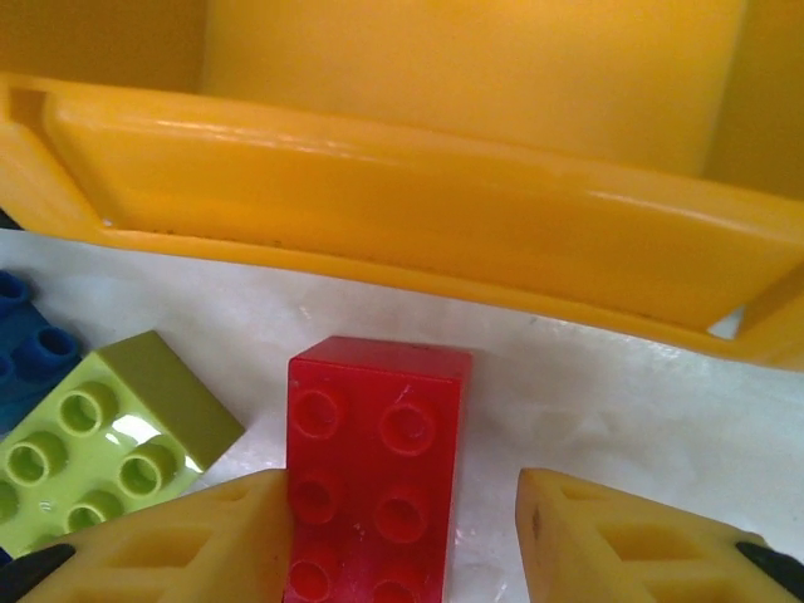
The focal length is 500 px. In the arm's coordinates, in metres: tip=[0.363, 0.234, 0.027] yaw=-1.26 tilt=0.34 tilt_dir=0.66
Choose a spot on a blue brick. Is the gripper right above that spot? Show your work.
Blue brick: pixel (25, 346)
Going straight down, the gripper lands at: (405, 493)
Offset right in the image ≈ -0.079 m
Offset up in the image ≈ 0.026 m
Image right, in the arm's axes = (cos(yaw), sin(yaw)) = (cos(-1.26), sin(-1.26)) = (0.306, -0.952)
Image up, in the arm's axes = (-sin(yaw), cos(yaw)) = (0.952, 0.306)
Move = offset right · image right + offset up · image up = -0.079 · (0.306, -0.952) + 0.026 · (0.952, 0.306) = (0.001, 0.083) m
Target = tip + move = (0.363, 0.234) + (0.001, 0.083) = (0.364, 0.317) m
Length of the move = √(0.001² + 0.083²) = 0.083 m
Lined up (within 0.02 m)? 0.083 ≥ 0.02, so no
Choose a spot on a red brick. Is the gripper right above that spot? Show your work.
Red brick: pixel (371, 465)
Going straight down, the gripper lands at: (405, 493)
Offset right in the image ≈ -0.005 m
Offset up in the image ≈ 0.008 m
Image right, in the arm's axes = (cos(yaw), sin(yaw)) = (cos(-1.26), sin(-1.26)) = (0.306, -0.952)
Image up, in the arm's axes = (-sin(yaw), cos(yaw)) = (0.952, 0.306)
Move = offset right · image right + offset up · image up = -0.005 · (0.306, -0.952) + 0.008 · (0.952, 0.306) = (0.006, 0.007) m
Target = tip + move = (0.363, 0.234) + (0.006, 0.007) = (0.369, 0.241) m
Length of the move = √(0.006² + 0.007²) = 0.009 m
Lined up (within 0.02 m)? 0.009 < 0.02, so yes
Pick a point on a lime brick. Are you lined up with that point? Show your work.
Lime brick: pixel (106, 440)
Going straight down, the gripper lands at: (405, 493)
Offset right in the image ≈ -0.058 m
Offset up in the image ≈ 0.010 m
Image right, in the arm's axes = (cos(yaw), sin(yaw)) = (cos(-1.26), sin(-1.26)) = (0.306, -0.952)
Image up, in the arm's axes = (-sin(yaw), cos(yaw)) = (0.952, 0.306)
Move = offset right · image right + offset up · image up = -0.058 · (0.306, -0.952) + 0.010 · (0.952, 0.306) = (-0.008, 0.058) m
Target = tip + move = (0.363, 0.234) + (-0.008, 0.058) = (0.355, 0.292) m
Length of the move = √((-0.008)² + 0.058²) = 0.059 m
Lined up (within 0.02 m)? 0.059 ≥ 0.02, so no
